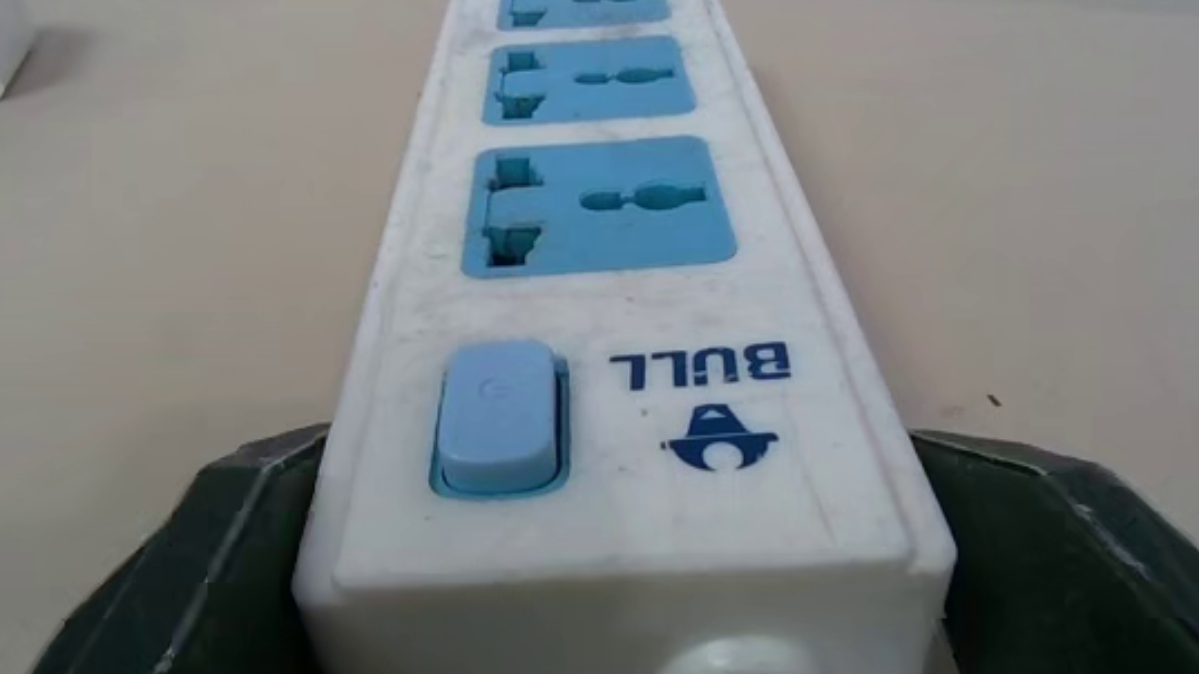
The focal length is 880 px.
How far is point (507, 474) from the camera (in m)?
0.08
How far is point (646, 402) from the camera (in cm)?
8.5
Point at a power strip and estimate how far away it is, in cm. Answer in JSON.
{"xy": [621, 489], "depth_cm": 7.7}
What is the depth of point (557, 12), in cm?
16.4
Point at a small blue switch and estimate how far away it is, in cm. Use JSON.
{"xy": [499, 429], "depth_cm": 7.9}
